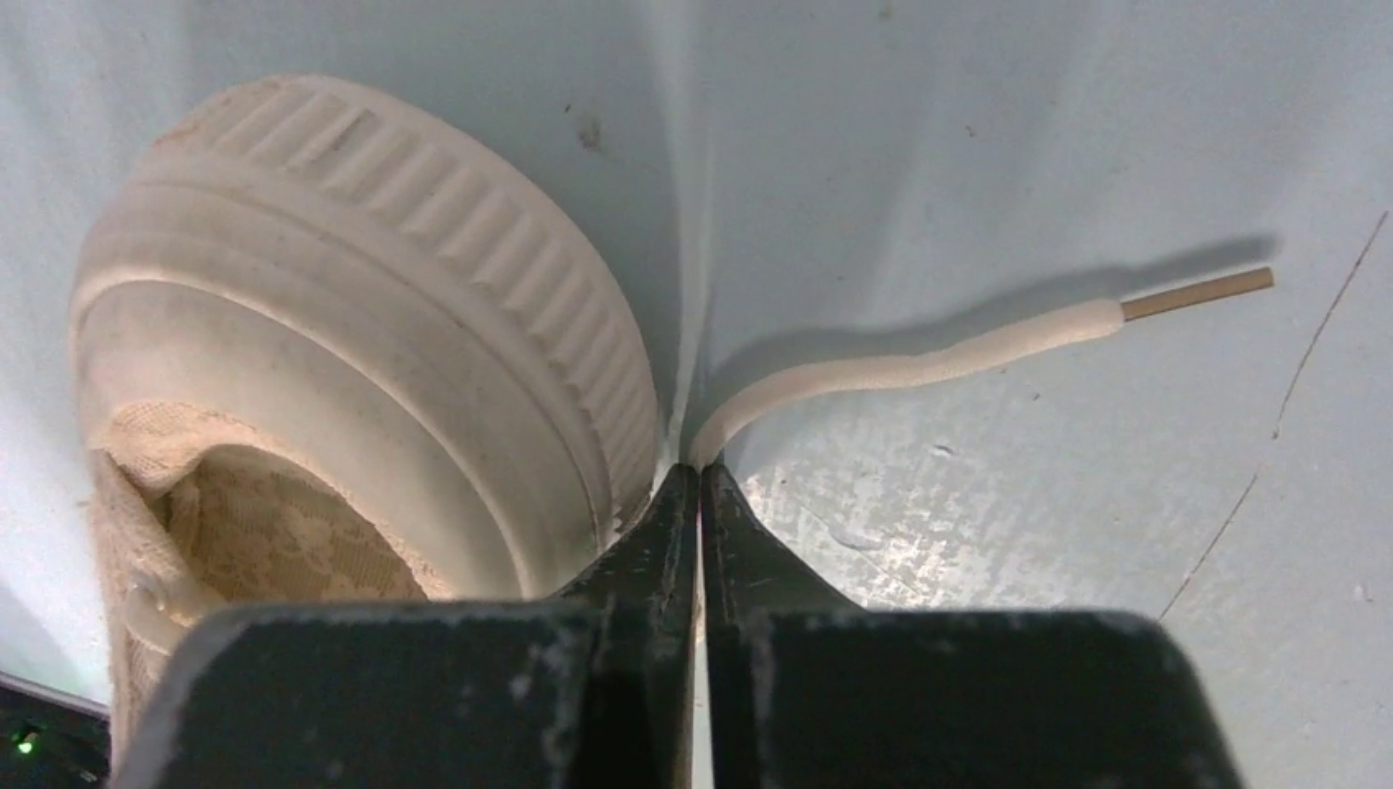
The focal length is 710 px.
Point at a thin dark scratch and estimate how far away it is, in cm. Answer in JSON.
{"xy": [1273, 428], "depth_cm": 11.4}
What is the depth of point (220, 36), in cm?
11.7
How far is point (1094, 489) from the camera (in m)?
0.129
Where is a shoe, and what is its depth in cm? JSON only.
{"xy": [370, 403], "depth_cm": 8.8}
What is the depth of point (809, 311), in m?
0.122
